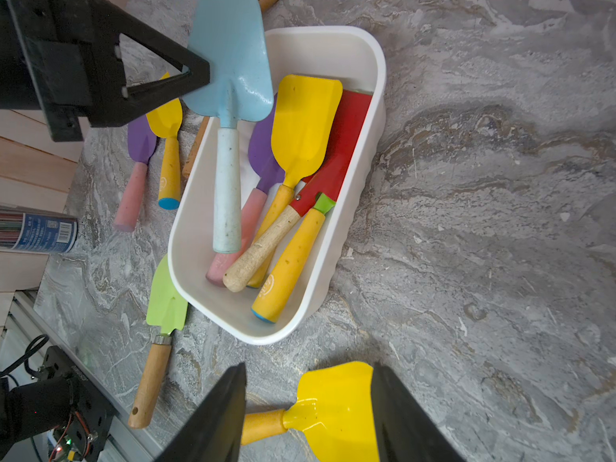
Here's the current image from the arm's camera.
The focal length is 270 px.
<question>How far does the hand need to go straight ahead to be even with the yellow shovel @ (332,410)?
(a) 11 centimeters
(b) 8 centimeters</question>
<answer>(b) 8 centimeters</answer>
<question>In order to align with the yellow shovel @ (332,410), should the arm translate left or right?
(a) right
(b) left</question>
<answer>(a) right</answer>
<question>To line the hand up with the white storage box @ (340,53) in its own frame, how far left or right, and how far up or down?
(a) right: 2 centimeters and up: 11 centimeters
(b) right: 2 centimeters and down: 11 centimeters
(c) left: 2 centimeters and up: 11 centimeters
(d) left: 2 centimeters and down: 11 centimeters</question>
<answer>(a) right: 2 centimeters and up: 11 centimeters</answer>
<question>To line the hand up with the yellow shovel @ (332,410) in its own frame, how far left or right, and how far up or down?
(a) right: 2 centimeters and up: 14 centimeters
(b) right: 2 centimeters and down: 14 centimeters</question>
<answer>(b) right: 2 centimeters and down: 14 centimeters</answer>
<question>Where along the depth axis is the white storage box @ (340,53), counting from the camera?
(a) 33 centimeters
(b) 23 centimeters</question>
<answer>(b) 23 centimeters</answer>
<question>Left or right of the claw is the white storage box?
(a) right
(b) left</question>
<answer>(a) right</answer>
